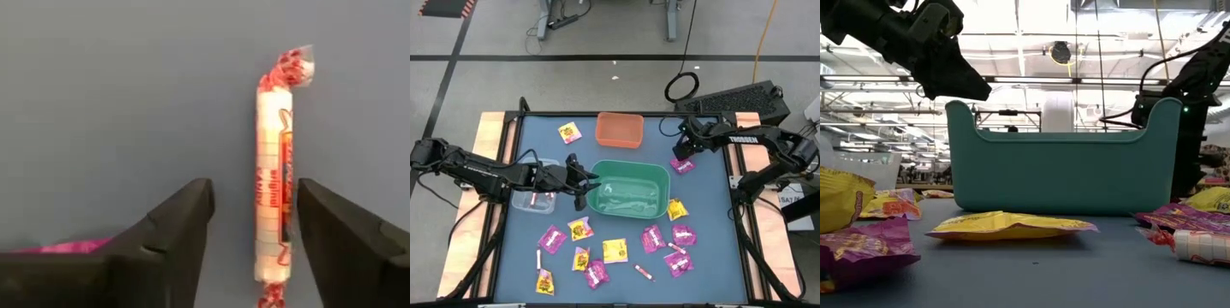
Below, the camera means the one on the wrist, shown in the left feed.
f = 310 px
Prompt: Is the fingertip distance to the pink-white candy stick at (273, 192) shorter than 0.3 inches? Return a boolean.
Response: False

